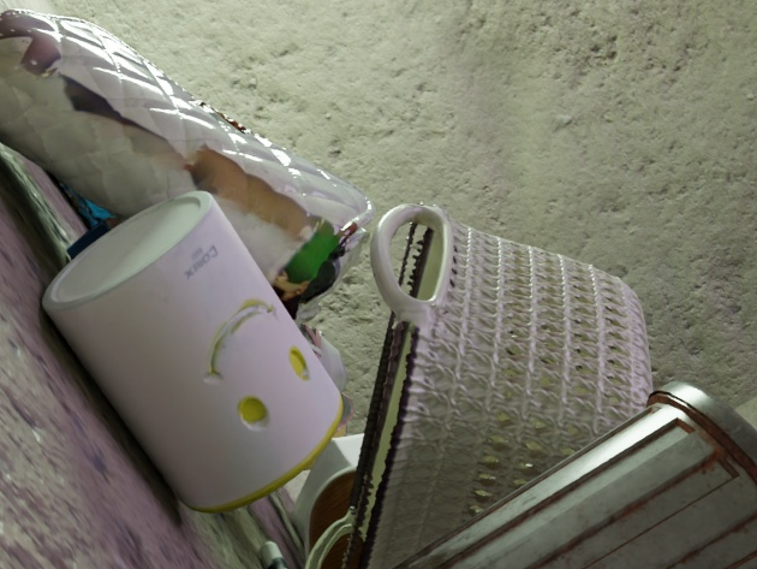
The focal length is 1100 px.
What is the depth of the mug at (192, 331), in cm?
45.1
